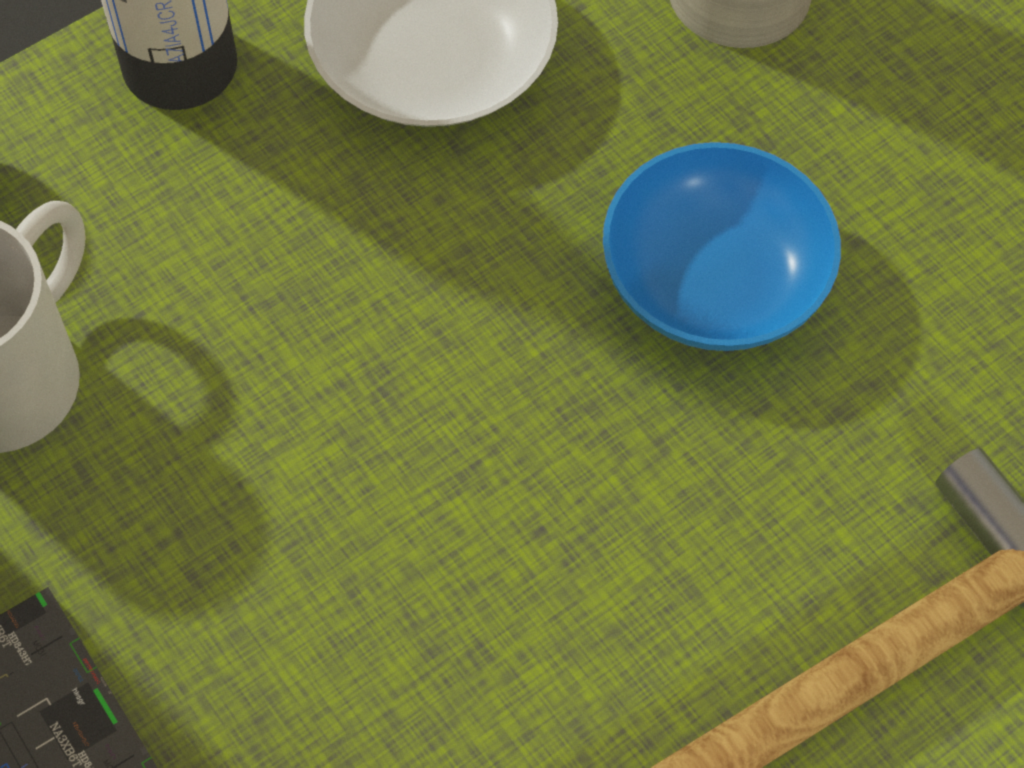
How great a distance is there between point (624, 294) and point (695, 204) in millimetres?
80

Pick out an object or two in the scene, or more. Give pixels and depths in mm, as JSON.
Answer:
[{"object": "mug", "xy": [41, 332], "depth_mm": 886}]

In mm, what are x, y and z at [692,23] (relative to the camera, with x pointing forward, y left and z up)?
(1047, -94, 188)

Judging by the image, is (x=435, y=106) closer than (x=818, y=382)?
No

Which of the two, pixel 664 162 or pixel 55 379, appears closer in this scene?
pixel 55 379

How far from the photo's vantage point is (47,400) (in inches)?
36.28

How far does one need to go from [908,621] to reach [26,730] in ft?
1.258

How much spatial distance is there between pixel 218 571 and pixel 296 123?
0.247 metres

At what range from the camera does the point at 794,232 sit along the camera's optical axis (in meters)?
0.982

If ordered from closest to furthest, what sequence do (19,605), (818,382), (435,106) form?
(19,605) < (818,382) < (435,106)

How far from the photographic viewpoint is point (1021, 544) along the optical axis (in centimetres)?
89.1

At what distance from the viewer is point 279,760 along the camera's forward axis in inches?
34.23

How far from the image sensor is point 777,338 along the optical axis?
0.936m

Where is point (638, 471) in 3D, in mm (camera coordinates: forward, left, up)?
(934, -59, -41)

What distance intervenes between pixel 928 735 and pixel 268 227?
399mm

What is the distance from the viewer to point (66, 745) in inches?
33.75

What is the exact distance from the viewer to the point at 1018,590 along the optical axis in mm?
884

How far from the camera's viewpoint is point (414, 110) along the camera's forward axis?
1.020 m
